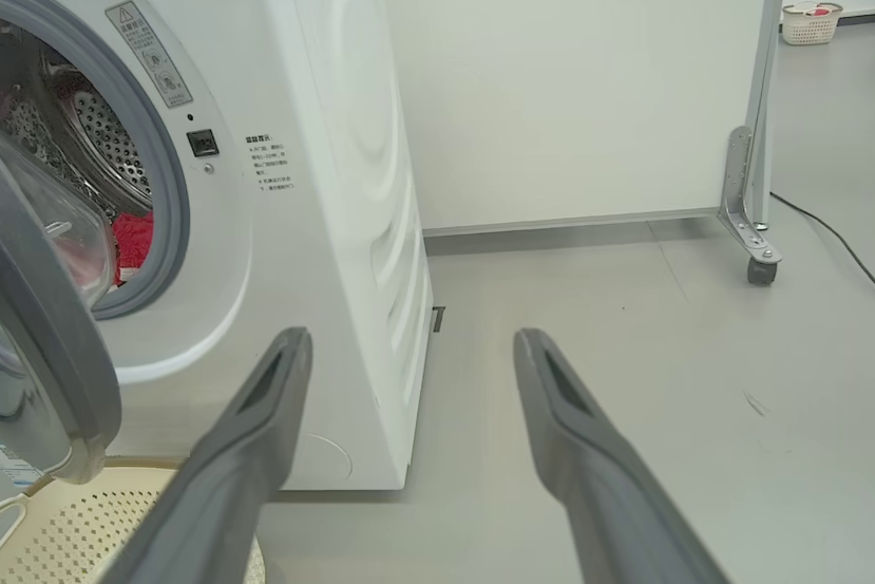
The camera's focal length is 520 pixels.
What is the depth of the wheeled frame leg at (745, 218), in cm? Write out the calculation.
True size ≈ 24.5 cm
Endpoints: (728, 146), (761, 284)
Apparent size = √((761 − 728)² + (284 − 146)²) = 142 px
Depth = focal length × true size ÷ apparent size = 520 × 24.5 ÷ 142 = 89.7 cm
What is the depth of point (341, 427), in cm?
56.9
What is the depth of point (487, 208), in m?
1.027
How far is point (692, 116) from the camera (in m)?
0.861
